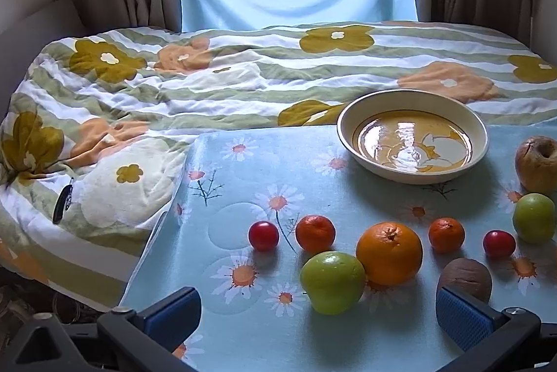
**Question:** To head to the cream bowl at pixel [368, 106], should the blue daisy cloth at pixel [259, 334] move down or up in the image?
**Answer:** Up

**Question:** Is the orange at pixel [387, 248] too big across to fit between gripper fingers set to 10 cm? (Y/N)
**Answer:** N

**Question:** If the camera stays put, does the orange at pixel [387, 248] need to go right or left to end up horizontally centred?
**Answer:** Left

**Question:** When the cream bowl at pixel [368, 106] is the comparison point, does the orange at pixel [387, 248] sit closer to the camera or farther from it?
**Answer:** Closer

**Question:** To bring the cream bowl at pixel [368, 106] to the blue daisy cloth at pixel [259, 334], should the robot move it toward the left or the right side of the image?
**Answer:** Left

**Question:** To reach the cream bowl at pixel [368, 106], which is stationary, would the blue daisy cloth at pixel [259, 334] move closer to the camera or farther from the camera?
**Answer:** Farther

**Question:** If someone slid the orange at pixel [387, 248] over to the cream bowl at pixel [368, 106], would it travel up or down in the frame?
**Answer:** Up

